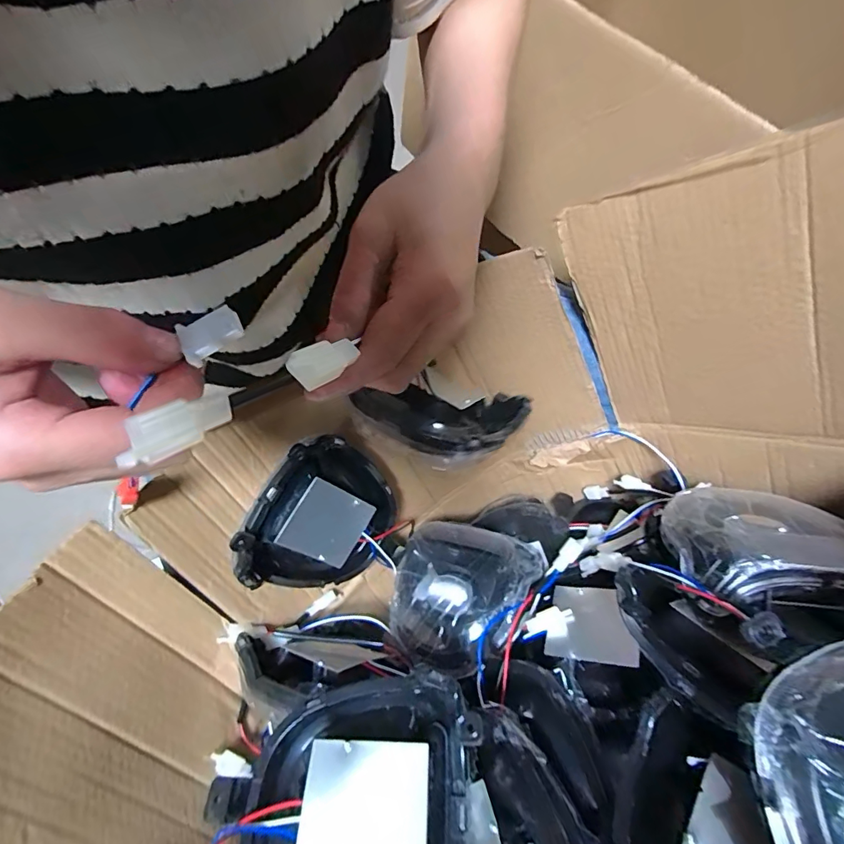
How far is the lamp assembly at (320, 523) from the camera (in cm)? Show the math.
Endpoints: (349, 443), (251, 589)
True size ≈ 15.7 cm
Size in the image = √((349 − 251)² + (589 − 443)²) = 176 px
Focal length ≈ 460 px
Depth = focal length × true size / size in the image = 460 × 15.7 / 176 = 41.0 cm
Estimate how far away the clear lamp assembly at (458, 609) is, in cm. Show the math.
Endpoints: (484, 528), (442, 671)
True size ≈ 13.9 cm
Size in the image = √((484 − 442)² + (671 − 528)²) = 149 px
Depth = focal length × true size / size in the image = 460 × 13.9 / 149 = 42.9 cm
